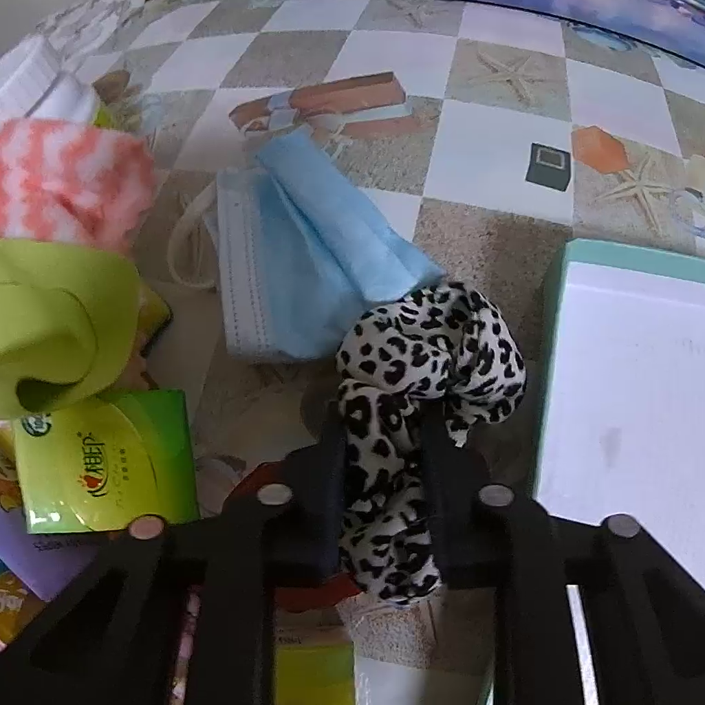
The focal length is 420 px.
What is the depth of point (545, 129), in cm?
18.5
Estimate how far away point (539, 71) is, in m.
0.201
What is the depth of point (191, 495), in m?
0.126
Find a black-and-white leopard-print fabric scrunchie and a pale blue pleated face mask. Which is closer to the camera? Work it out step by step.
Black-and-white leopard-print fabric scrunchie: at (427, 362), depth ≈ 11.4 cm
Pale blue pleated face mask: at (303, 259), depth ≈ 14.6 cm
Comparison: 11.4 < 14.6
Closer to the camera: black-and-white leopard-print fabric scrunchie
